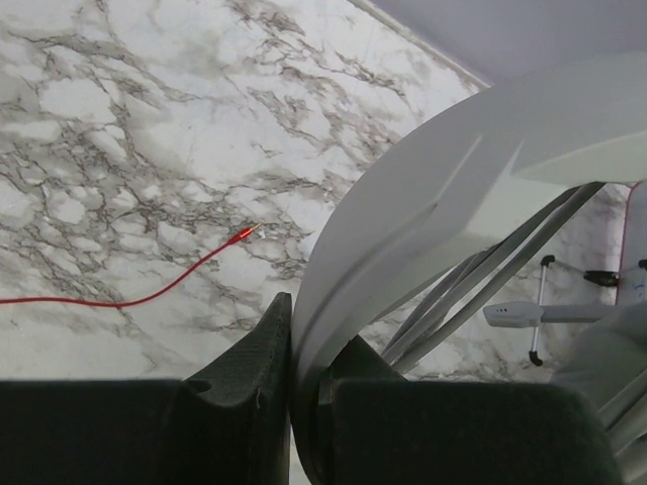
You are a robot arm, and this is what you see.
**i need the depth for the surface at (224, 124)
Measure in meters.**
0.445 meters

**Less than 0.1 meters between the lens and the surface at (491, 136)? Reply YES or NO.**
YES

